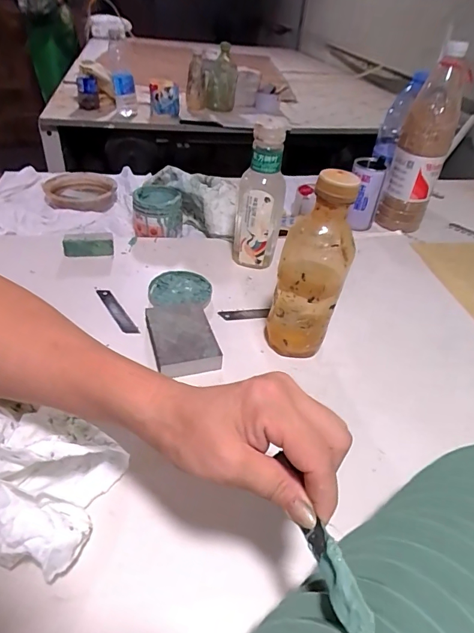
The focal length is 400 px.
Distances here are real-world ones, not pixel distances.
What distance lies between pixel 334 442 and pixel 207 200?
19.88 inches

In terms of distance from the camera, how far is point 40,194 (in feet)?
2.632

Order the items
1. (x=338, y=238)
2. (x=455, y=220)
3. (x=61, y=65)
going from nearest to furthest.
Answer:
(x=338, y=238) → (x=455, y=220) → (x=61, y=65)

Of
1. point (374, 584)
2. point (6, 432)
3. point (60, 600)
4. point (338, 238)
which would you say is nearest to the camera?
point (374, 584)

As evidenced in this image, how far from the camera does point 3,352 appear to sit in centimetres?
27.7

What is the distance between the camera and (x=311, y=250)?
39.6 centimetres

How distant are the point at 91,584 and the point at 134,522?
4.9 centimetres

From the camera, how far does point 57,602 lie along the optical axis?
0.929 ft

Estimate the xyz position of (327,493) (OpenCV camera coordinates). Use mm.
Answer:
(48, 94, 214)

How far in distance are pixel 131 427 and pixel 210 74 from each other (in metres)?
1.379

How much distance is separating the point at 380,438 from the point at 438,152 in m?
0.535

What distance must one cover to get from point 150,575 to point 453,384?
14.61 inches

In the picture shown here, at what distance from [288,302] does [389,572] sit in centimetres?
25.9

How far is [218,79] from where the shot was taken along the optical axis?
1.355m

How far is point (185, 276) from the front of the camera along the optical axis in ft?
1.874

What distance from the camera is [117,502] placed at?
335 millimetres

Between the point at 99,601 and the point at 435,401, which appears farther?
the point at 435,401

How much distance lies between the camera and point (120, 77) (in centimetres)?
120.1

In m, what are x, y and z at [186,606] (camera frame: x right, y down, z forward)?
(-0.036, 0.204, 0.284)

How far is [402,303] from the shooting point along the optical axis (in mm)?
563

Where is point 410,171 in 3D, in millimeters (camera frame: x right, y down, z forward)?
(309, -258, 719)

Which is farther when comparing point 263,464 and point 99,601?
point 99,601

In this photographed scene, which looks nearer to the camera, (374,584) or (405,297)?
(374,584)
